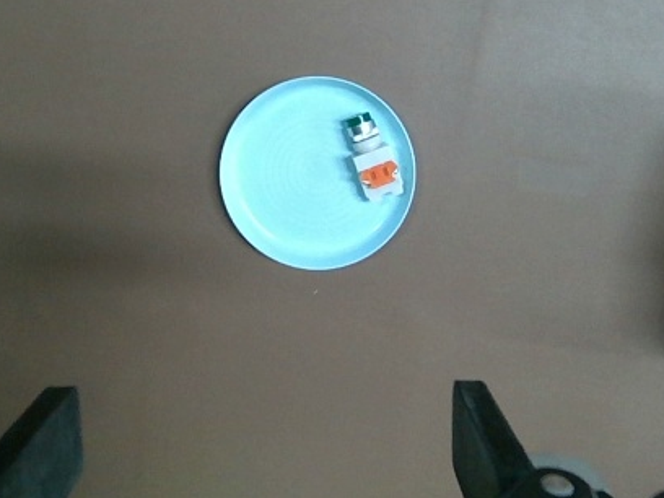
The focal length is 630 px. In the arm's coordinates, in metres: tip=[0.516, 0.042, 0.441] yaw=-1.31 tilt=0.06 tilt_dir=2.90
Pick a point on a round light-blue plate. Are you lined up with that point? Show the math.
Round light-blue plate: at (290, 178)
Spot straight below the gripper: (313, 158)
Gap right in the picture: about -0.023 m
Gap up in the picture: about -0.019 m
Picture right, in the arm's axes = (cos(yaw), sin(yaw)) = (cos(-1.31), sin(-1.31)) = (0.258, -0.966)
Picture up, in the arm's axes = (-sin(yaw), cos(yaw)) = (0.966, 0.258)
Move = gap right * picture right + gap up * picture up = -0.023 * (0.258, -0.966) + (-0.019) * (0.966, 0.258) = (-0.024, 0.017) m
New position = tip + move = (0.516, 0.042) + (-0.024, 0.017) = (0.492, 0.059) m
Length of the move = sqrt((-0.024)^2 + 0.017^2) = 0.029 m
Lined up (within 0.02 m)? 0.029 >= 0.02, so no
